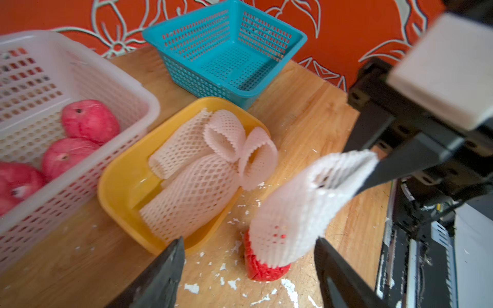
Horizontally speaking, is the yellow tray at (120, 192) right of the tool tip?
No
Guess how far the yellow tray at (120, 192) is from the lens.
Depth: 0.244 m.
